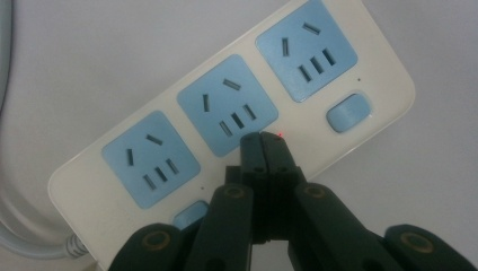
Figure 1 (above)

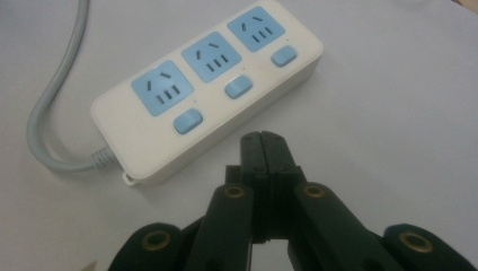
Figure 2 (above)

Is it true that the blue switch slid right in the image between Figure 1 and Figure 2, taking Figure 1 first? No.
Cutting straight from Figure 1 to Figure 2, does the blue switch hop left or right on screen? Left.
